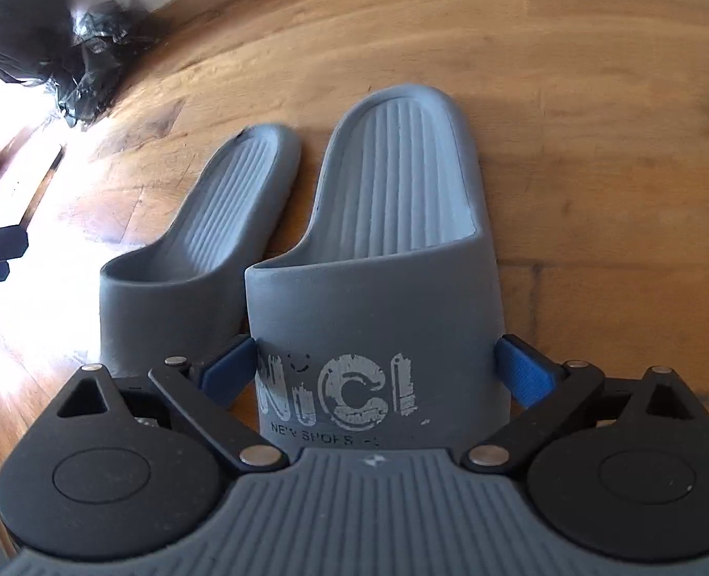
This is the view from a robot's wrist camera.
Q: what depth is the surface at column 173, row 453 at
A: Maybe 58 mm.
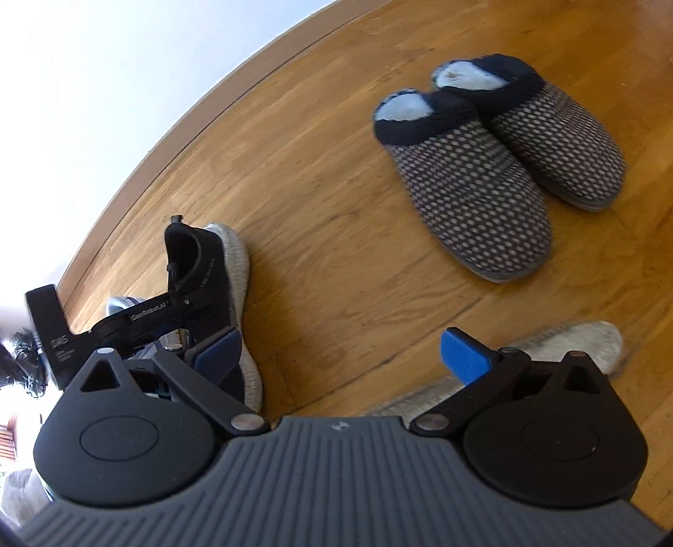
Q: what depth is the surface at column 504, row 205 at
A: Maybe 220 mm.
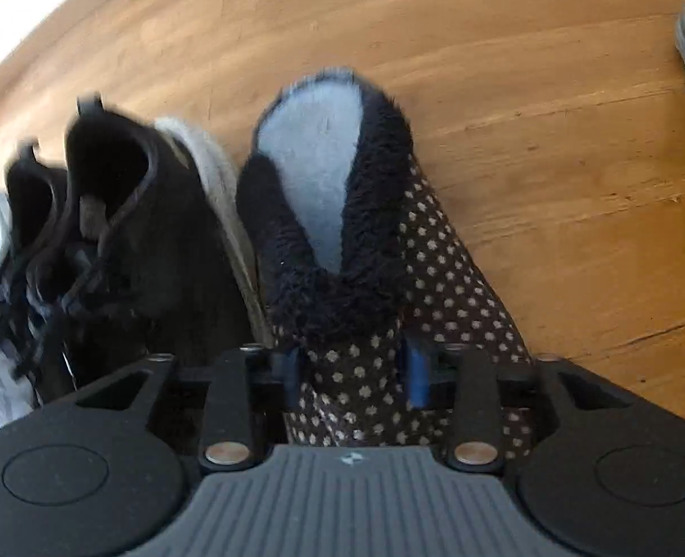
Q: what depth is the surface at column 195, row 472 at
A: Maybe 57 mm.
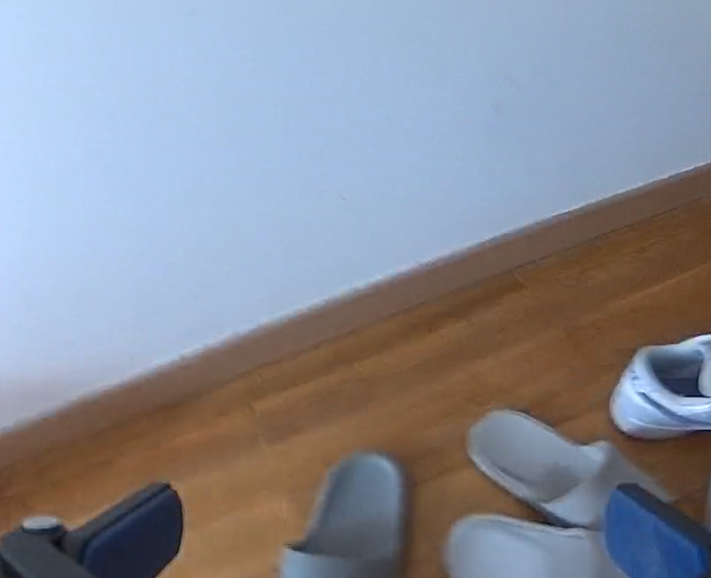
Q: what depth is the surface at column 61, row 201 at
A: Maybe 559 mm.
